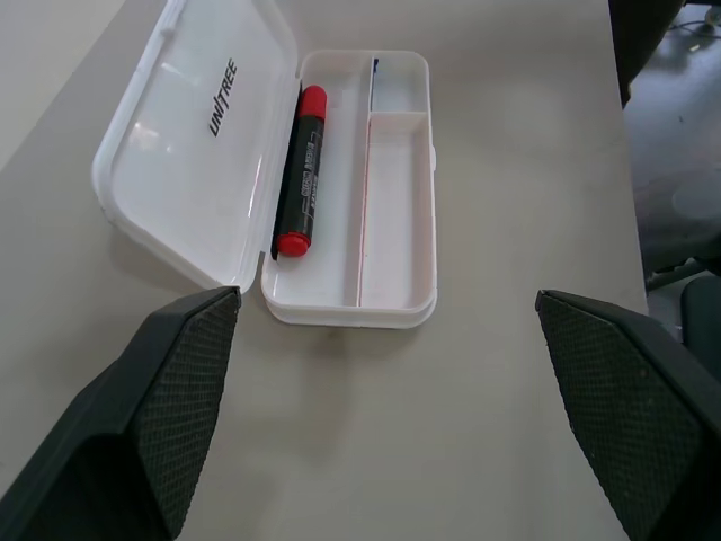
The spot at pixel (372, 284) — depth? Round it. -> It's roughly 24 centimetres from the lens.
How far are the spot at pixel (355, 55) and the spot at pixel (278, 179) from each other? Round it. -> Somewhere around 12 centimetres.
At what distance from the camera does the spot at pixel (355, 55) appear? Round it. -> 31 centimetres or so.
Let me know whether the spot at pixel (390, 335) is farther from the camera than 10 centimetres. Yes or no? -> Yes.
